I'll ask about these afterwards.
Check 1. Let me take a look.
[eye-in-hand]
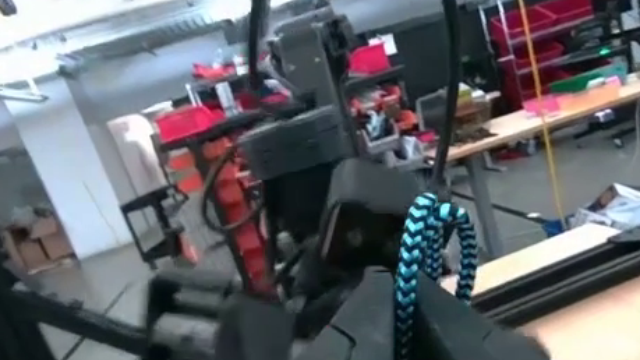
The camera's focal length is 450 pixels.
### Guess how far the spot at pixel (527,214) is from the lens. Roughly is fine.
About 10 feet from the camera.

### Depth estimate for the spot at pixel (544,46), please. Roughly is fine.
About 14 feet.

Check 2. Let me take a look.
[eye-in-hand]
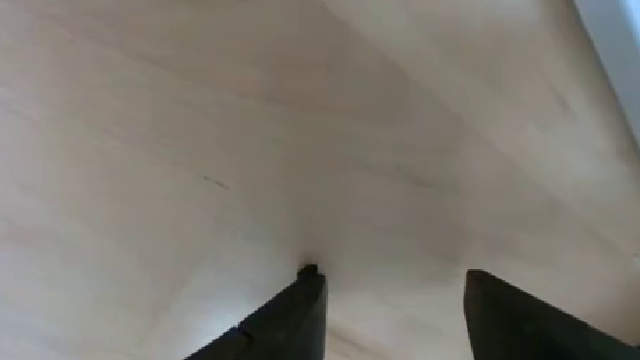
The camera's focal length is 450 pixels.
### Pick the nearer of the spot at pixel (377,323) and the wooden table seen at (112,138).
The wooden table seen at (112,138) is closer.

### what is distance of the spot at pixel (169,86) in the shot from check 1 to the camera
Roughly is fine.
About 15 feet from the camera.

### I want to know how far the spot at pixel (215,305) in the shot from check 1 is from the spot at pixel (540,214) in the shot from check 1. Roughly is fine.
~10 feet

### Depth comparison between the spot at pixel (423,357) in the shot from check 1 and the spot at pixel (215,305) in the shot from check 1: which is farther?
The spot at pixel (215,305) in the shot from check 1, I'd say.

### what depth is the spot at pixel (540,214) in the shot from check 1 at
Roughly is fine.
About 10 feet from the camera.

